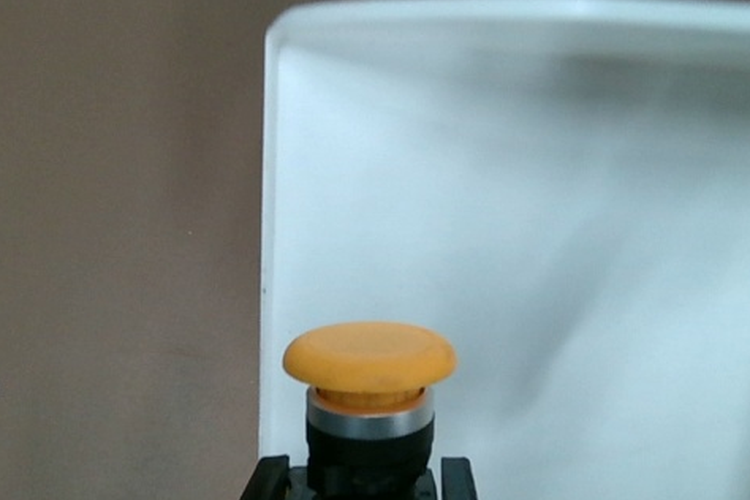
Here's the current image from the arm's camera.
The horizontal direction the white tray seen at column 638, row 198 must move in the image to reach the yellow cap seen at column 366, row 364 is left.
Along the image's vertical axis, the white tray seen at column 638, row 198 is displaced from the yellow cap seen at column 366, row 364 in this direction: up.
the white tray seen at column 638, row 198 is the destination; in depth from the camera, the yellow cap seen at column 366, row 364 goes farther
